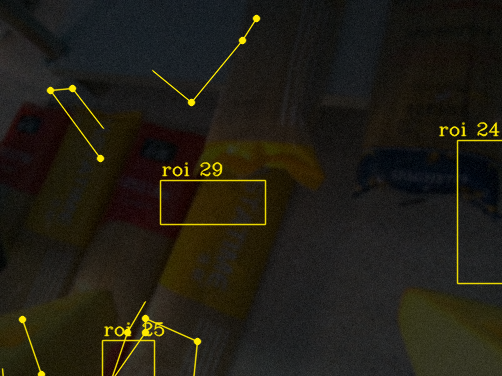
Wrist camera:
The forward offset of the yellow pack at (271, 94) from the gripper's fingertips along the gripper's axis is 14.3 cm.
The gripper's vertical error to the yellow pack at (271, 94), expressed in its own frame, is 4.0 cm up.
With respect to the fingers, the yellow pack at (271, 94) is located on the right.
